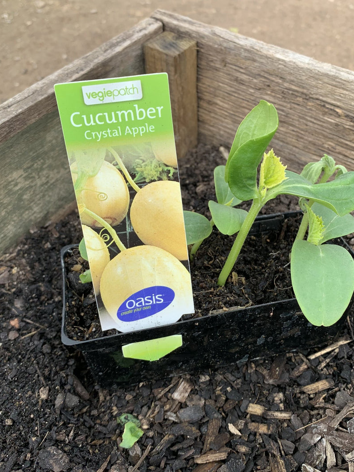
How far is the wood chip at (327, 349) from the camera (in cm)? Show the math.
Opposite edges: (309, 359), (349, 339)
Physical size: about 2.6 cm
Size in the image = sqrt((349 - 309)^2 + (359 - 339)^2) = 45 px
Focal length: about 500 px
Depth = focal length * physical size / size in the image = 500 * 2.6 / 45 = 28.9 cm
